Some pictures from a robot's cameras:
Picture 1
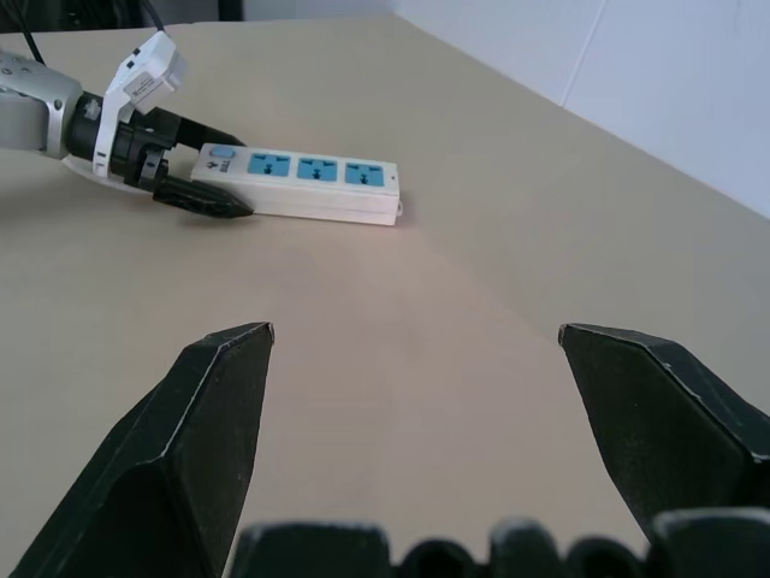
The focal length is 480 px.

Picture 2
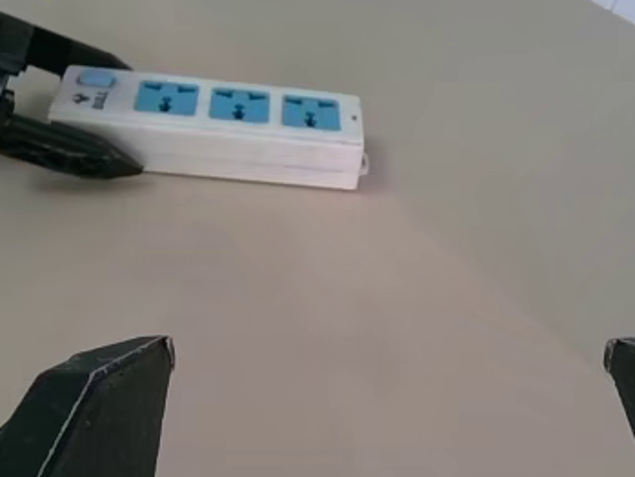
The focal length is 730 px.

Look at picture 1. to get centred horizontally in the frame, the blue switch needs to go right.
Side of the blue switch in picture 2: left.
